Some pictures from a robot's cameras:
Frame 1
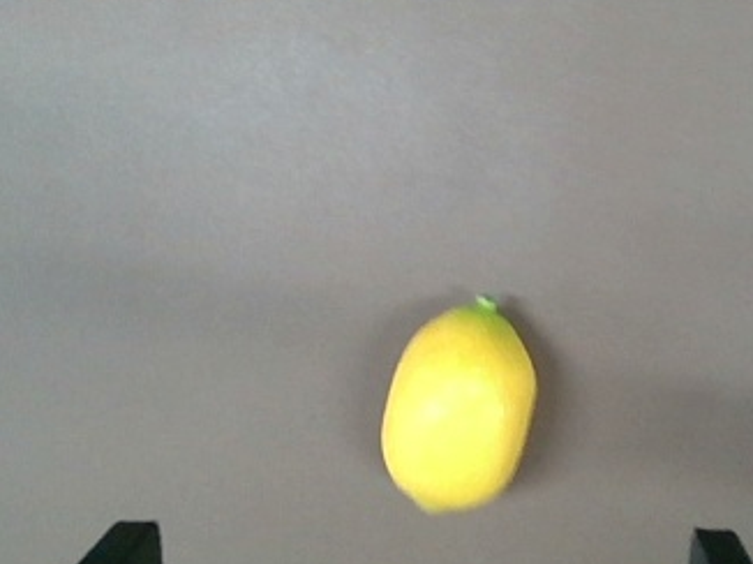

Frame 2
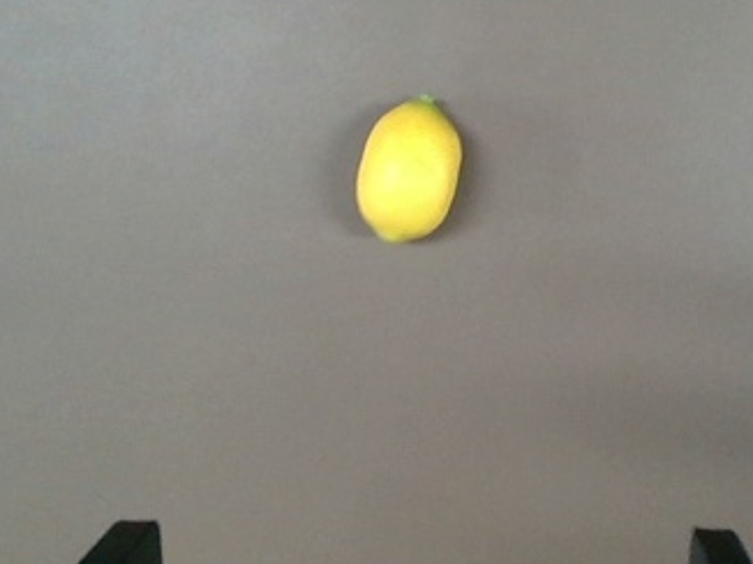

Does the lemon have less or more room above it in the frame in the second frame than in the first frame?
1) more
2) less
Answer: 2) less
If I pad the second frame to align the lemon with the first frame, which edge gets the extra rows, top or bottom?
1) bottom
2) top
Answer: 2) top
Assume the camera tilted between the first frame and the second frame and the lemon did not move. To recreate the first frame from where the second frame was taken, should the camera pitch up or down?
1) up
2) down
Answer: 1) up
